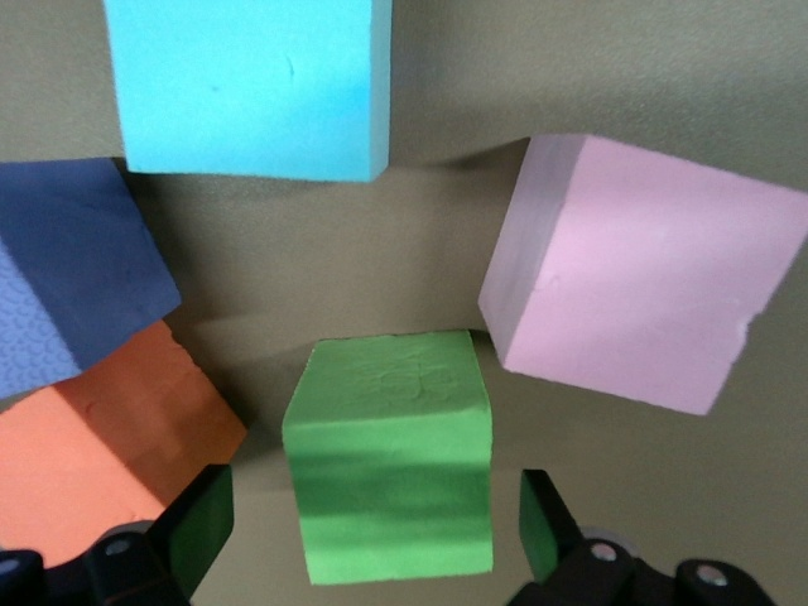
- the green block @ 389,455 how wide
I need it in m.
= 0.059
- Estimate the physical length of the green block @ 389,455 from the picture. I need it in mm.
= 83
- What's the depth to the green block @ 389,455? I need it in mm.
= 141
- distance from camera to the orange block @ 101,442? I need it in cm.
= 14.4
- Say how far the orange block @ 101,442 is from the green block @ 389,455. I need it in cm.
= 8.6
